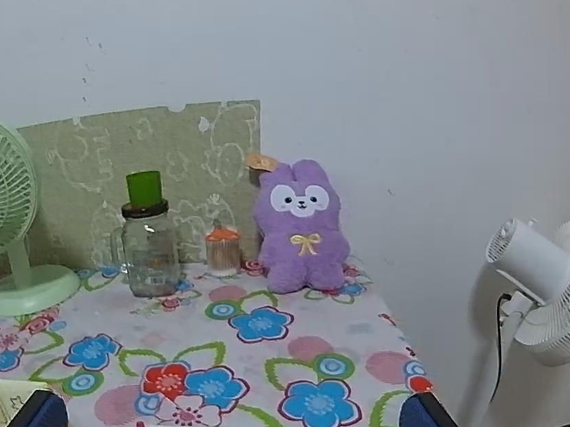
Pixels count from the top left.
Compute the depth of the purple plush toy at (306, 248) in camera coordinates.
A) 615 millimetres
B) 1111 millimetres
A) 615 millimetres
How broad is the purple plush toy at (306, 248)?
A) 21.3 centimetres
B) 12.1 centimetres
B) 12.1 centimetres
